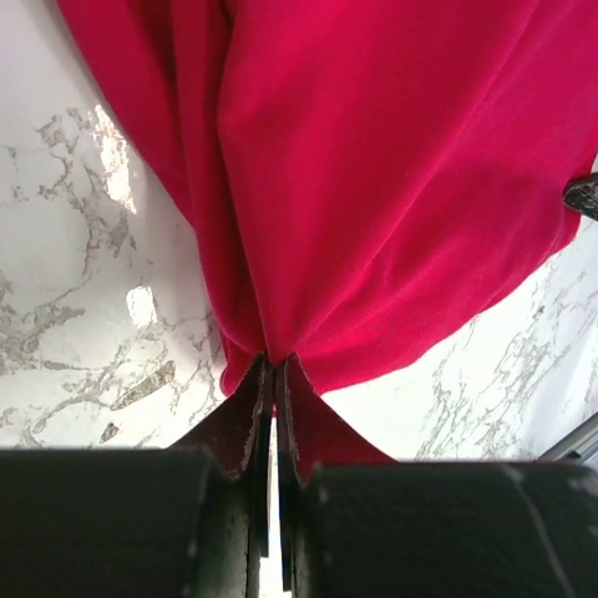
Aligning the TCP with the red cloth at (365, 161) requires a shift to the right.
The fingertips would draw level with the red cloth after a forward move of 0.063 m.
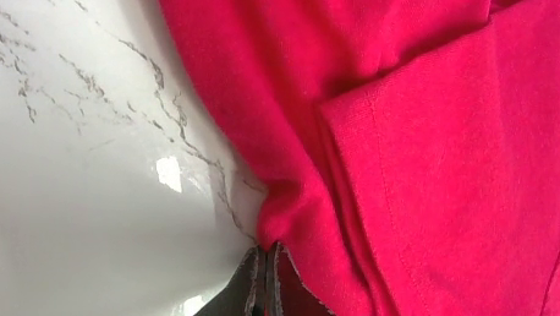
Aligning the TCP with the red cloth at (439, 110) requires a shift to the right.
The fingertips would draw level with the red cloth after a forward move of 0.051 m.
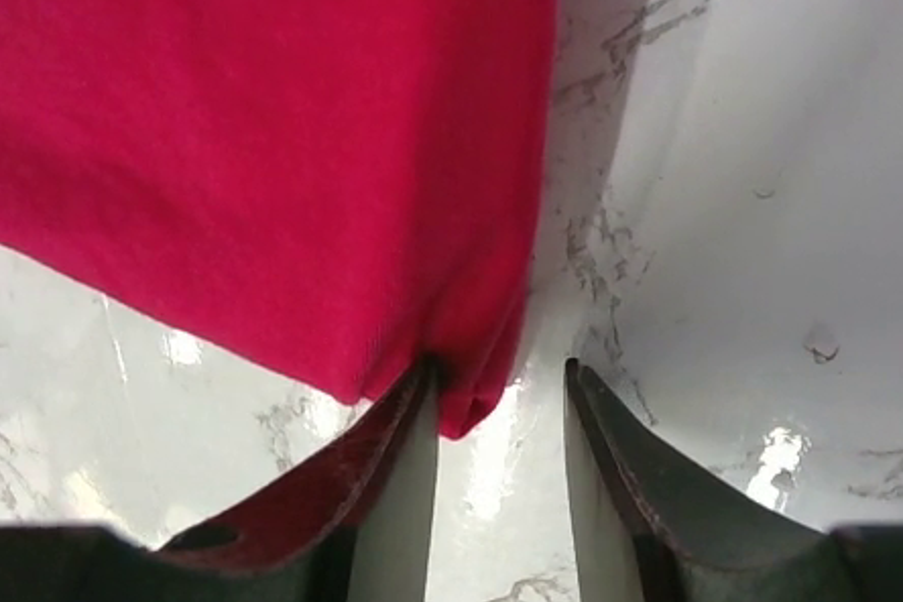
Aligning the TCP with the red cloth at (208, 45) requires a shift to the left.
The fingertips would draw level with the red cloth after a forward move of 0.035 m.
